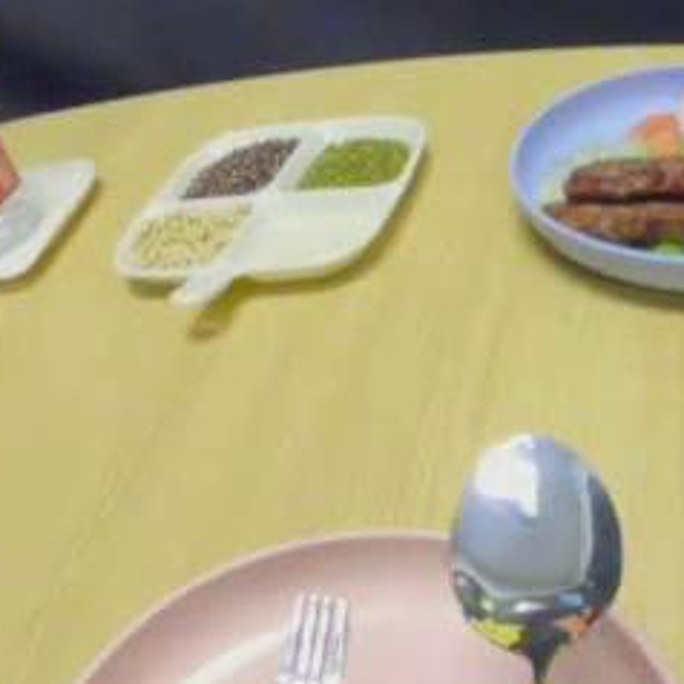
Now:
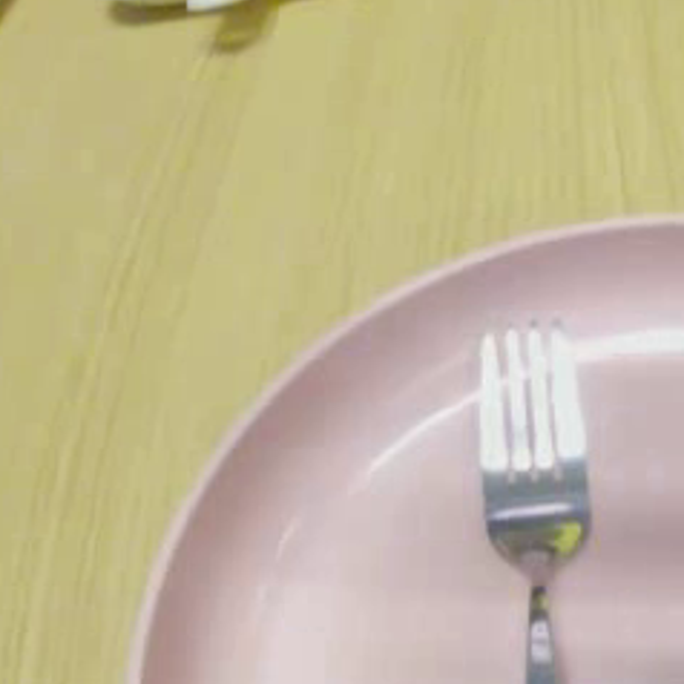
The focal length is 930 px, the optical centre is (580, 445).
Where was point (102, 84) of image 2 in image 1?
[108, 347]
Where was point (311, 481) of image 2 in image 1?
[169, 681]
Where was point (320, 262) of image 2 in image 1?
[220, 529]
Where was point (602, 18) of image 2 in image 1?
[461, 342]
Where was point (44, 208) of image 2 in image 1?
[55, 449]
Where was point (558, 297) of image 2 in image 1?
[337, 583]
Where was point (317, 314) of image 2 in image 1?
[210, 567]
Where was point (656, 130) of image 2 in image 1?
[465, 448]
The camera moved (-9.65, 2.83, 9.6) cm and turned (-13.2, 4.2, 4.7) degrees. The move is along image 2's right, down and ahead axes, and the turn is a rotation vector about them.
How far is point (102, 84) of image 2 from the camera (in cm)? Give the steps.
Match in image 1: (108, 347)
Lens distortion: too large to triangulate
Depth ≈ 29.3 cm
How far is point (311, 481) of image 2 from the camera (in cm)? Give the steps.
Match in image 1: (169, 681)
Lens distortion: too large to triangulate
Depth ≈ 18.6 cm
